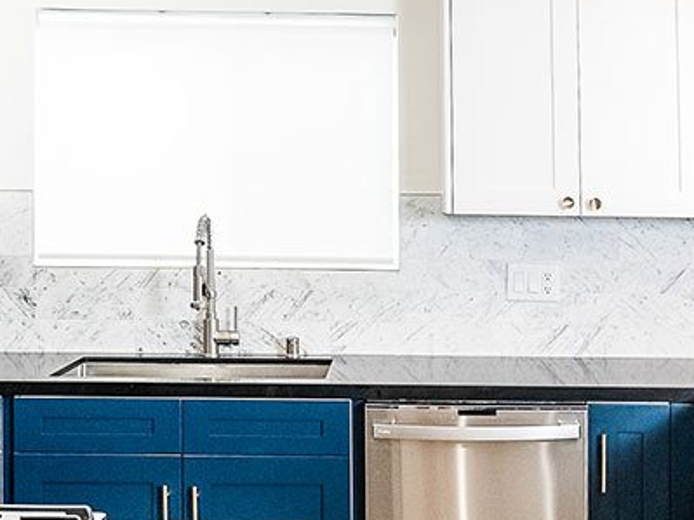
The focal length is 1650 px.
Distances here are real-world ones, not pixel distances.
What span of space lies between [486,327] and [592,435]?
0.79 metres

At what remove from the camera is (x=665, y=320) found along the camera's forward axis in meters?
4.99

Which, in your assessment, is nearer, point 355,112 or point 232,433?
point 232,433

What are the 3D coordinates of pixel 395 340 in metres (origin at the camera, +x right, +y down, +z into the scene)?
(0.14, 0.24, 4.92)

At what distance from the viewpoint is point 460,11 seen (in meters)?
4.63

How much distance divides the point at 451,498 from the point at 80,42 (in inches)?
71.3

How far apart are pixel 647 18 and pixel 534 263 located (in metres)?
0.78

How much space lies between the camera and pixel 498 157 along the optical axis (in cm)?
465

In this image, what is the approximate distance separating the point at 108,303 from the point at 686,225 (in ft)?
5.65

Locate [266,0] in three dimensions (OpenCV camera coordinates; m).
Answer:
(-0.24, -0.76, 4.92)

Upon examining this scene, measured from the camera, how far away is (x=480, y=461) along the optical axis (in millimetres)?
4169

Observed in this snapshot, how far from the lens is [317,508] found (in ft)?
13.7

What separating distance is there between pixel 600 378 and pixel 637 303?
68cm

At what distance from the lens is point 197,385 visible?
4.18m

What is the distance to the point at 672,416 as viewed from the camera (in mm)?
4242

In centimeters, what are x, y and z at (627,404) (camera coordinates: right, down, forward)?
(71, 37, 424)

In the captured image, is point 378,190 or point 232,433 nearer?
point 232,433

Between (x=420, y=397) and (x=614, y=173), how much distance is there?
0.92m

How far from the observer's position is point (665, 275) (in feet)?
16.3

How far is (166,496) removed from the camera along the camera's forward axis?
417cm
